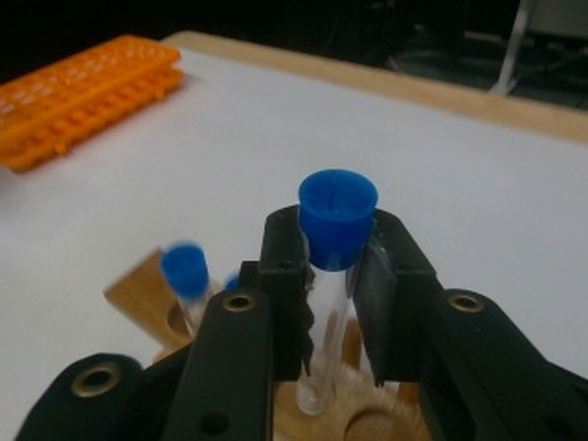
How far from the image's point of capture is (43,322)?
0.280m

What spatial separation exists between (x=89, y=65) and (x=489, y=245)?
1.616ft

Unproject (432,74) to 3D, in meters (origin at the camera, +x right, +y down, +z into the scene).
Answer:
(0.631, -0.665, 1.815)

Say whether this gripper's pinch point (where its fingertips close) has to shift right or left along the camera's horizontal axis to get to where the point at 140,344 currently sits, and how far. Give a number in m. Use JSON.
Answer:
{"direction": "left", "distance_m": 0.108}

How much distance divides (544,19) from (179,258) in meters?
1.766

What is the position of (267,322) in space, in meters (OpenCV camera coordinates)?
(-0.004, 0.017, 0.066)

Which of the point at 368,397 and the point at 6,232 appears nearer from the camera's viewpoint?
the point at 368,397

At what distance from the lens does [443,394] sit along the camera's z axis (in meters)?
0.070

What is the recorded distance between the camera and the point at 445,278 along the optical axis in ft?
0.911

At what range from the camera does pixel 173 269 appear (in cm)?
14.2

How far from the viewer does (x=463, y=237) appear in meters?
0.302

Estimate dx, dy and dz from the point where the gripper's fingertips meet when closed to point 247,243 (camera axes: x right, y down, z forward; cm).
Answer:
(-4.5, 1.2, 20.5)

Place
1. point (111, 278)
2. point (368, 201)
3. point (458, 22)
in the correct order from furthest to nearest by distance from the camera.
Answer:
point (458, 22)
point (111, 278)
point (368, 201)

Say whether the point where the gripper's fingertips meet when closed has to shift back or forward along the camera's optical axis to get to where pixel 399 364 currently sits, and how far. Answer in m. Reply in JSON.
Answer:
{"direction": "back", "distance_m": 0.032}

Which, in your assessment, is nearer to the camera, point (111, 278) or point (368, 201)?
point (368, 201)

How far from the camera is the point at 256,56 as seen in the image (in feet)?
2.044

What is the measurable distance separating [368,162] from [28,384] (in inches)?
12.35

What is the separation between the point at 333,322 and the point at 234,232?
0.240m

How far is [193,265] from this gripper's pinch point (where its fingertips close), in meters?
0.054

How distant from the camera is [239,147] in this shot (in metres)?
0.415

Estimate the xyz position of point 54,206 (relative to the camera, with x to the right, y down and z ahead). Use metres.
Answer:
(-0.226, -0.013, 0.372)

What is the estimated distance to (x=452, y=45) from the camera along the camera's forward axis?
1657mm

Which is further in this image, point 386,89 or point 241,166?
point 386,89

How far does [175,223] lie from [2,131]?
211 mm

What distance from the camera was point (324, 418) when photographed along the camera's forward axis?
4.99 inches

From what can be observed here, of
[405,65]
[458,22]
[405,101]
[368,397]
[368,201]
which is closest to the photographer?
[368,201]

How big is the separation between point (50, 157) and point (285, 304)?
453 mm
